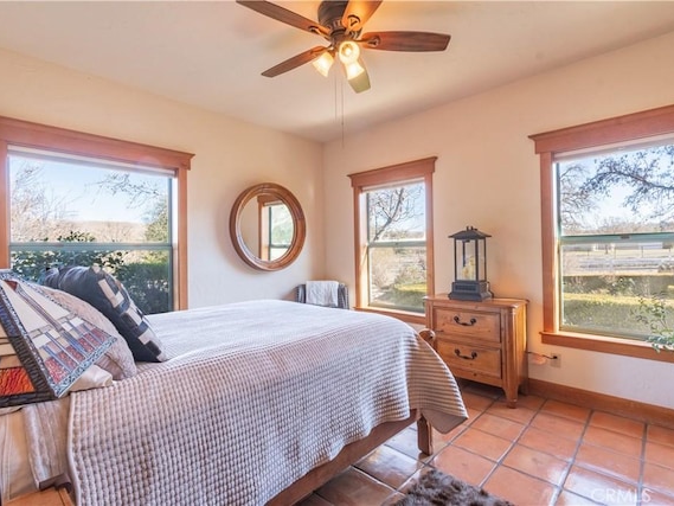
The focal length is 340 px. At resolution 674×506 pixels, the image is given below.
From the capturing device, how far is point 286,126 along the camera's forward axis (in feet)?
12.2

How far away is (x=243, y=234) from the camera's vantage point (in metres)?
3.52

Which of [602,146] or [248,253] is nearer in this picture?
[602,146]

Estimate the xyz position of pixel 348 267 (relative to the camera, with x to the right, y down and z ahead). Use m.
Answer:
(0.14, 0.17, 4.11)

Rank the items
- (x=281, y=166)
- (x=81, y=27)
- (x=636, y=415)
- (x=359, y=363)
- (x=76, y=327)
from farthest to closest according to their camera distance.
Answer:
(x=281, y=166) → (x=636, y=415) → (x=81, y=27) → (x=359, y=363) → (x=76, y=327)

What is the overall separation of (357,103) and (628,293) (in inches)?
104

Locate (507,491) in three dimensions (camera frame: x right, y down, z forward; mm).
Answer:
(832, 1163, 1688)

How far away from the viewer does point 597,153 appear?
2.57 m

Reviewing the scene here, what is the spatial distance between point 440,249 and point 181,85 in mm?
2689

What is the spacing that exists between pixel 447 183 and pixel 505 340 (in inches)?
59.4

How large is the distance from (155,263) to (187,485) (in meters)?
2.40

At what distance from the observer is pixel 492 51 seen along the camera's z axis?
2.38 m

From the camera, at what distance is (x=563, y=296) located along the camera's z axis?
9.06 feet

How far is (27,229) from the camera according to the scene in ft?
7.77

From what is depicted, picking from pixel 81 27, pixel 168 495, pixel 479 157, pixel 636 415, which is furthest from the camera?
pixel 479 157

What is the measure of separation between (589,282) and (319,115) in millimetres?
2772

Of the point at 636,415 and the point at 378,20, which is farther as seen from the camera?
the point at 636,415

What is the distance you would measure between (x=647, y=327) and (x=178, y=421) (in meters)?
3.00

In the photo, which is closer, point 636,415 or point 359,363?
point 359,363

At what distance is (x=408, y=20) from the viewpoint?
2022mm

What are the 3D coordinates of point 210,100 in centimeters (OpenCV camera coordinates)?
(-113, -137, 302)

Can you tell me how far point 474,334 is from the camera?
9.01 ft

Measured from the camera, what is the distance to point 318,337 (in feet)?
5.03
